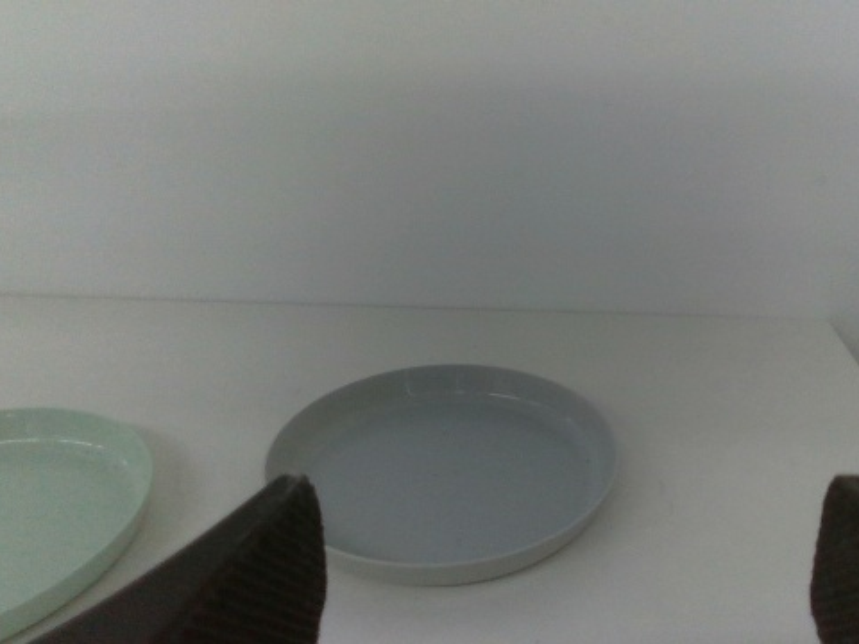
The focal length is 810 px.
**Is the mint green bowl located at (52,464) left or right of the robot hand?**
left

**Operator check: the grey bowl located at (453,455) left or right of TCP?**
left

